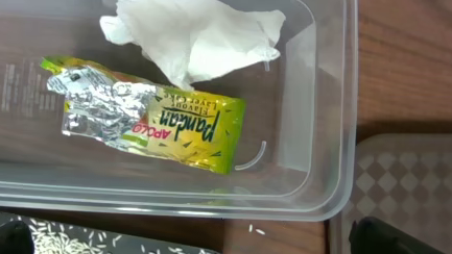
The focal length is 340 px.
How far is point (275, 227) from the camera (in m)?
0.257
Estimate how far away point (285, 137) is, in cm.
25.5
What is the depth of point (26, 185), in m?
0.172
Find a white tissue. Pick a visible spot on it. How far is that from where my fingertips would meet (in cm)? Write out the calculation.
Where the fingertips would meet: pixel (189, 237), depth ~ 9.5 cm
White tissue: pixel (203, 39), depth ~ 20.8 cm
Forward = object depth - fingertip depth = 20.8 - 9.5 = 11.3 cm
Right of the fingertips ~ 0.7 cm
Down from the fingertips ~ -8.2 cm
Distance = sqrt(forward**2 + right**2 + down**2) = sqrt(11.3**2 + 0.7**2 + (-8.2)**2) = 14.0 cm
